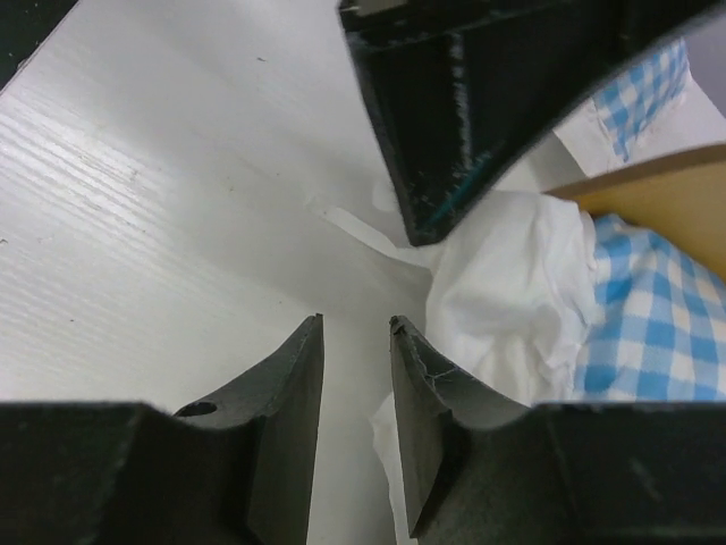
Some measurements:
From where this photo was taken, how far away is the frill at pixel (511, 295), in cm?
Around 15.9 centimetres
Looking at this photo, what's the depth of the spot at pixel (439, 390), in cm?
Around 8.5 centimetres
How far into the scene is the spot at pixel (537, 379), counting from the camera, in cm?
Around 16.8 centimetres
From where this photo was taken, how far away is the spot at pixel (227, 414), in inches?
Around 2.7 inches
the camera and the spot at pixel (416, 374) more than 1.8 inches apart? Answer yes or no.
Yes
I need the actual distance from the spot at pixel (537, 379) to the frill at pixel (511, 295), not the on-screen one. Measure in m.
Around 0.036 metres
